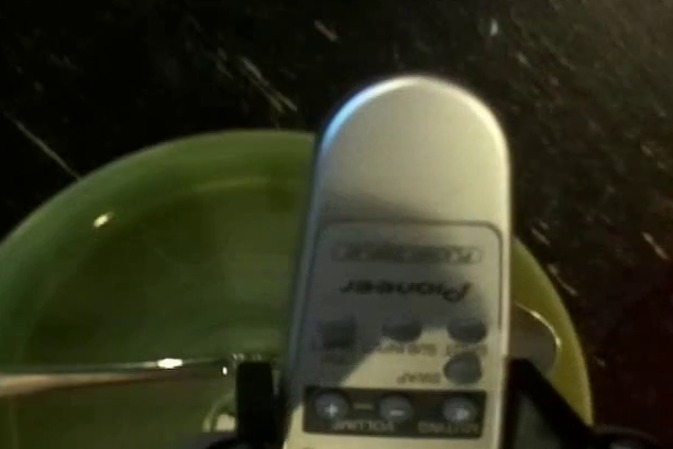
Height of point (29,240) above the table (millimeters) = 15
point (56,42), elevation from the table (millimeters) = 0
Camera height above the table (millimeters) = 224
